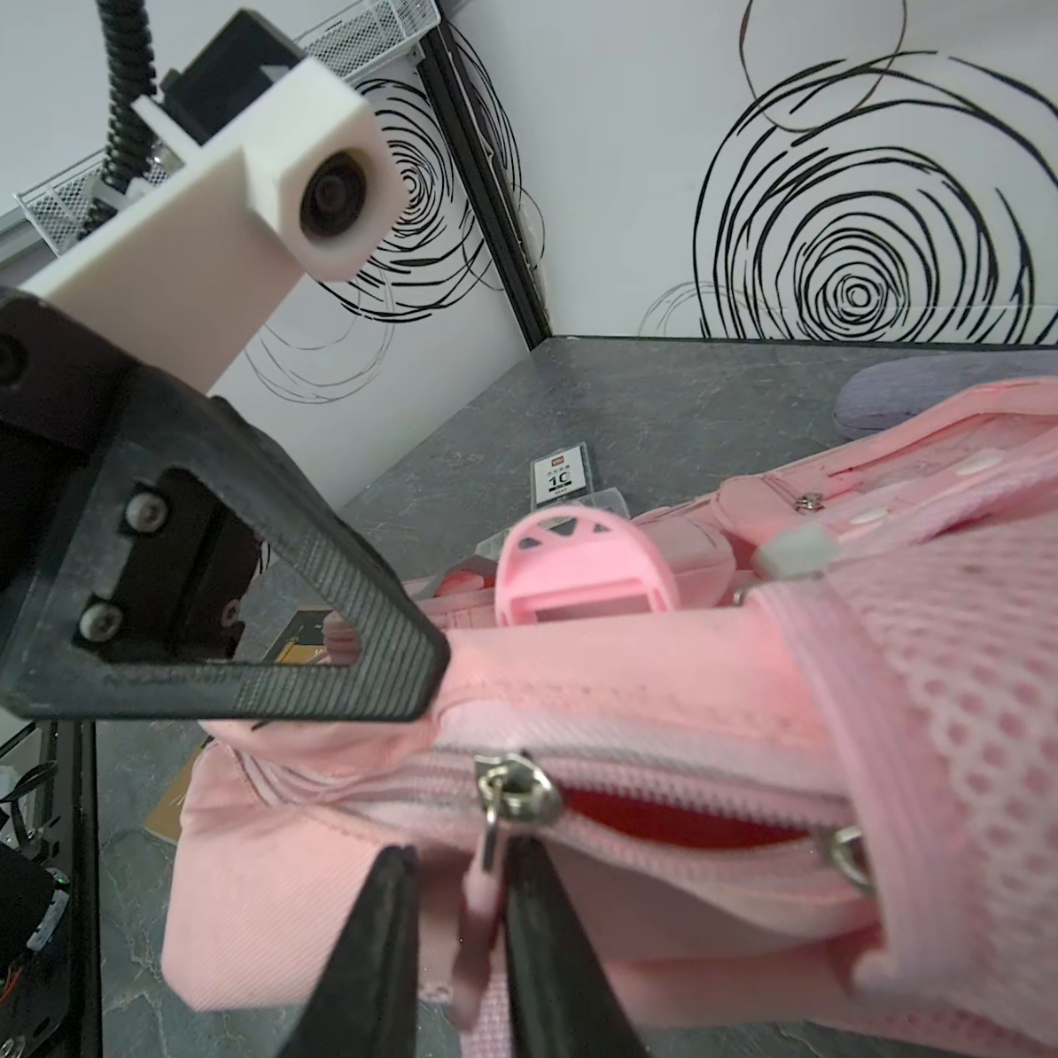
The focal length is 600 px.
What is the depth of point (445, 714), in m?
0.107
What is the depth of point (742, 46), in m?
0.488
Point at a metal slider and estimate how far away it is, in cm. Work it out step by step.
Location: (514, 786)
Edge pixels: (484, 813), (561, 811)
Size in pixels = sqrt((561 - 484)^2 + (813 - 811)^2) = 77 px
Actual size: about 1.1 cm
Distance = focal length * actual size / size in pixels = 600 * 1.1 / 77 = 8.6 cm
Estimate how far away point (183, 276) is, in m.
0.133
